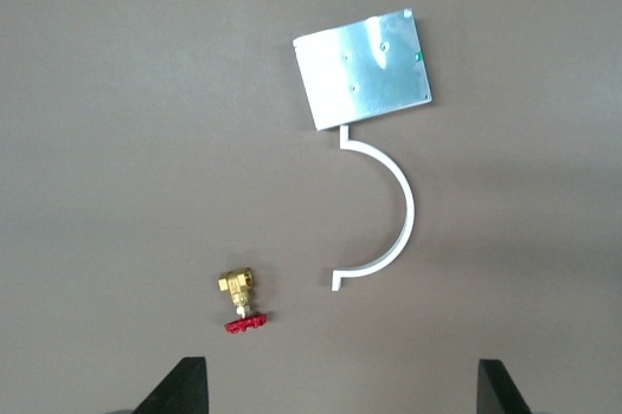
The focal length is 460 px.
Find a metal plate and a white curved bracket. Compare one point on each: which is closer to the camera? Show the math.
Metal plate: pixel (363, 69), depth ~ 49.3 cm
White curved bracket: pixel (371, 267), depth ~ 55.1 cm
Compare the depths: 49.3 < 55.1
Closer: metal plate
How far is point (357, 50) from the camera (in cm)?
49.0
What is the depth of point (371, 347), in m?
0.598
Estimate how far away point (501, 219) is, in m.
0.560
